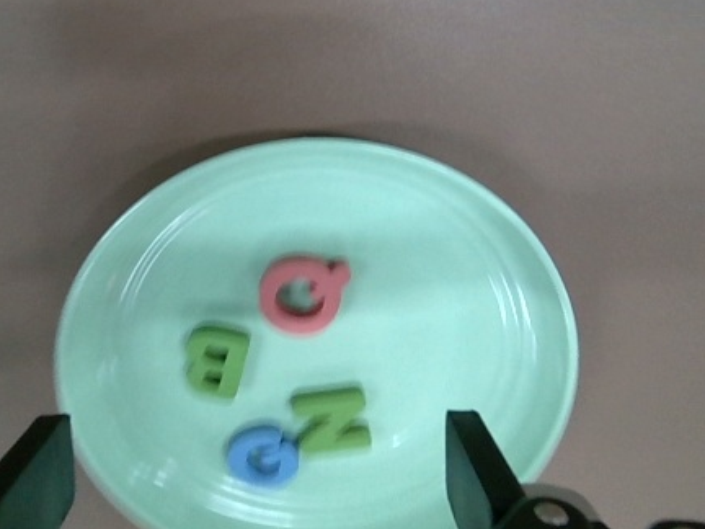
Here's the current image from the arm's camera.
Prompt: find the forward offset of the blue letter at pixel (265, 454) from the fingertips along the gripper's axis
[centimeters] Roughly is fine. Digits only.
Response: 10

Prompt: how far up or down should you move the gripper, in its own frame, to line up on the blue letter at pixel (265, 454) in centimeters? Roughly is fine.
Response: down by 7

